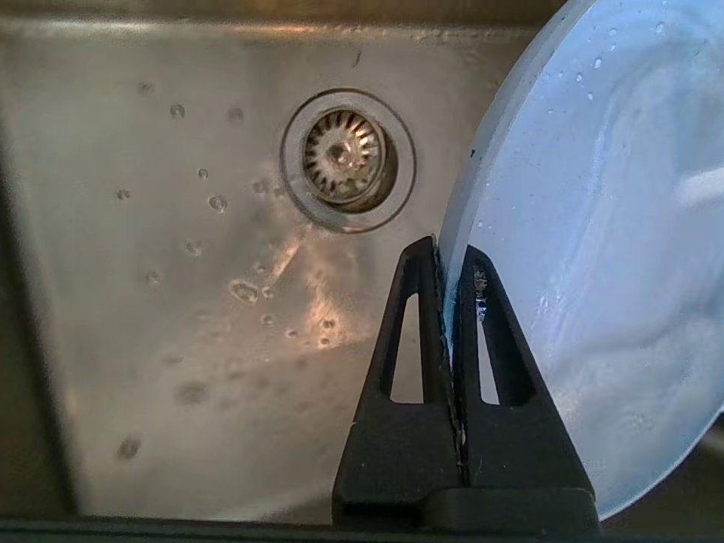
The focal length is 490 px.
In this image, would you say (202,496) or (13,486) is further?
(202,496)

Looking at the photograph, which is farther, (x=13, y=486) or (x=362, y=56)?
(x=362, y=56)

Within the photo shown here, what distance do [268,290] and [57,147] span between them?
0.527ft

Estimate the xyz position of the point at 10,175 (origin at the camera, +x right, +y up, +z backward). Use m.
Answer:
(-0.206, 0.056, -0.298)

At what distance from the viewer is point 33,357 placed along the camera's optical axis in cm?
30.6

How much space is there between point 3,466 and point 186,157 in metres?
0.207

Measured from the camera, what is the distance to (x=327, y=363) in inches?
15.73

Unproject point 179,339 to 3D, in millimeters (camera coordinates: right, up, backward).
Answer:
(-130, -49, -357)

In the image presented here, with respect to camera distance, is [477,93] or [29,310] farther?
[477,93]

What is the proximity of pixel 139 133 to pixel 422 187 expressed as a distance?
215mm

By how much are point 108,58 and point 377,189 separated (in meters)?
0.202

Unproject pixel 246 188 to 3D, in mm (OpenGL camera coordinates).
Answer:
(-82, 59, -358)

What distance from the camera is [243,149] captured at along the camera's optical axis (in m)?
0.354

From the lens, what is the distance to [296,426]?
39.5 cm

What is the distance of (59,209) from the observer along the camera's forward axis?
31.3 cm

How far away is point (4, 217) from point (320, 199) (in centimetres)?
19.7

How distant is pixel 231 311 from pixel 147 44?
187 mm

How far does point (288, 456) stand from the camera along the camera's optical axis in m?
0.393

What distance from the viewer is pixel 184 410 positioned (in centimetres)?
36.8

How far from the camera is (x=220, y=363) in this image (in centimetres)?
37.1

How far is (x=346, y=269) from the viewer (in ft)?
1.301
